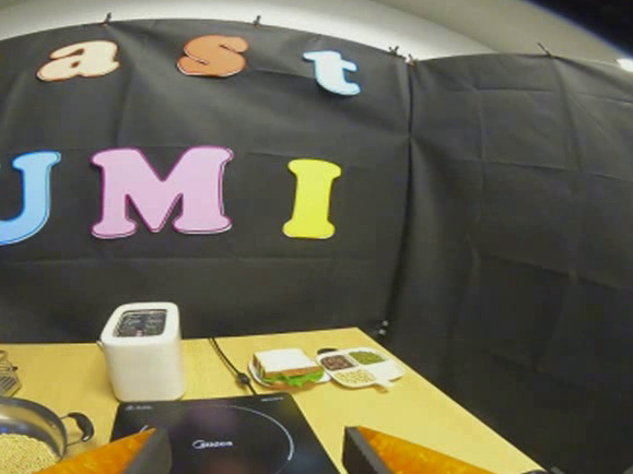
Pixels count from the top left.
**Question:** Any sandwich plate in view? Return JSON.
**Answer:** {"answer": true}

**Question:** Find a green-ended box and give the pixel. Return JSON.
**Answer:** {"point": null}

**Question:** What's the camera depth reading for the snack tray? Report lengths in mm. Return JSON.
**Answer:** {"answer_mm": 645}

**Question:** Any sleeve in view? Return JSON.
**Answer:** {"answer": false}

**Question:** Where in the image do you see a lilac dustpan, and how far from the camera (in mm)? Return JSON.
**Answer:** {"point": null, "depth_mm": null}

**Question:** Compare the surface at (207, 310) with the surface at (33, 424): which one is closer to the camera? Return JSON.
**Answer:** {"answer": "surface at (33, 424)"}

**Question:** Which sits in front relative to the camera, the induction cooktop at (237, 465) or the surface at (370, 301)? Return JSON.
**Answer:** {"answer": "induction cooktop at (237, 465)"}

